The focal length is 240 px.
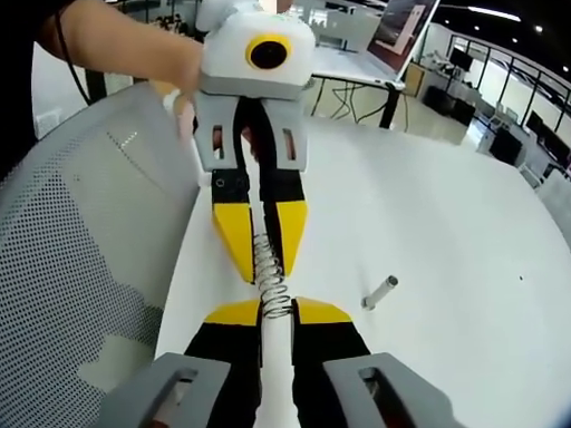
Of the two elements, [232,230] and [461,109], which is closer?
[232,230]

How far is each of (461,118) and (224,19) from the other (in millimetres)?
5458

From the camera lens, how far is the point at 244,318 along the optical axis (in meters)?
0.090

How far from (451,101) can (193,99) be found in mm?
5416

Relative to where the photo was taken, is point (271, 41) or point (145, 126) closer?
point (271, 41)

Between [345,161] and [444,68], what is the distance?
17.160 ft

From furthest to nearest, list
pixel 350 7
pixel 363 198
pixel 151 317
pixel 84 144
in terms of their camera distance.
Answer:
pixel 350 7
pixel 363 198
pixel 151 317
pixel 84 144

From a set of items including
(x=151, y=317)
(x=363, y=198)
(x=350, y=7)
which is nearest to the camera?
(x=151, y=317)

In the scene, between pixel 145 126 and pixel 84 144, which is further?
pixel 145 126

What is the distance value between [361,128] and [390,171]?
184mm

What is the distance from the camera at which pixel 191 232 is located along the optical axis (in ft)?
0.888

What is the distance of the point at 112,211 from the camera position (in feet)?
0.638

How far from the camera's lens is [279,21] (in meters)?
0.101

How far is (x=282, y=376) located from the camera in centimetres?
17.6

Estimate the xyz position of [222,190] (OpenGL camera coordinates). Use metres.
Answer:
(-0.037, 0.014, -0.135)

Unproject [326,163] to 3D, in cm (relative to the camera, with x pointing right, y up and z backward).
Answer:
(7.4, 9.0, -41.4)

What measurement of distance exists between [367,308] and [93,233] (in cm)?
28.8

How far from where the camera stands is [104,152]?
18.4 centimetres

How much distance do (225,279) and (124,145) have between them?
0.618 feet

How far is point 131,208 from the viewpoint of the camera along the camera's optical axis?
0.222 meters

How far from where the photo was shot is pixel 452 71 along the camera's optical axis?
10.754 feet

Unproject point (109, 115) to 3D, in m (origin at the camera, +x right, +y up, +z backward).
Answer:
(-0.186, 0.102, -0.184)

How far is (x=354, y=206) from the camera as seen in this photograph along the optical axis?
34.4 centimetres
